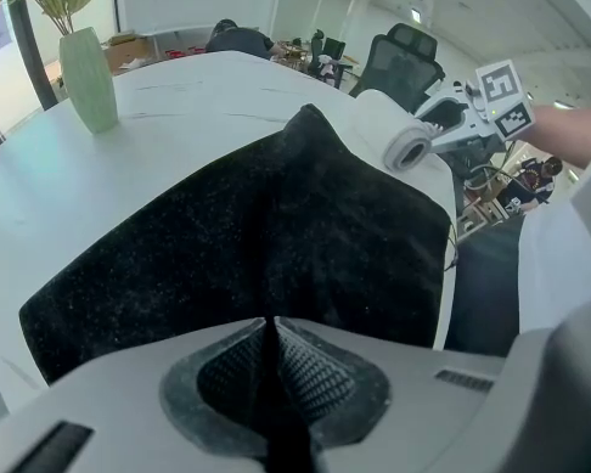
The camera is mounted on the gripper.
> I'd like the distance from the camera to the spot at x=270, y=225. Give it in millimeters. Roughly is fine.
133 mm
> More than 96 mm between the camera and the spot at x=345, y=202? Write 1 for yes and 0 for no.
1
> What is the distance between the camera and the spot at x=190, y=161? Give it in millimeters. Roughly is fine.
152 mm
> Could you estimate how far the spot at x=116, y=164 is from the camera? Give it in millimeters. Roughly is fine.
124 mm
